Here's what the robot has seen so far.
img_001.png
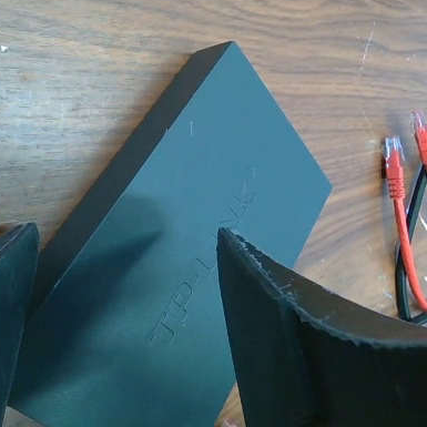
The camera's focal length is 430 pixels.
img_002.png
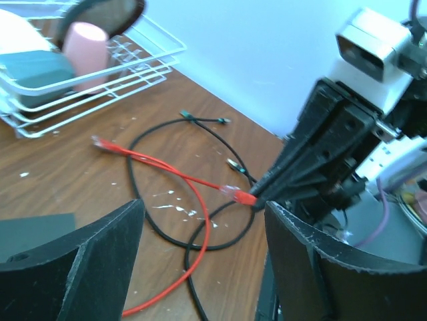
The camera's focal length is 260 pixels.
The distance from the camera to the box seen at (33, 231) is 11.8 in.
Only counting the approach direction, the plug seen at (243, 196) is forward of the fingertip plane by 1.8 in.
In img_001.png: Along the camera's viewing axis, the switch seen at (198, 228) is 6.7 in out.
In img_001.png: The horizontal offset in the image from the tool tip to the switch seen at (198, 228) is 1.1 in right.
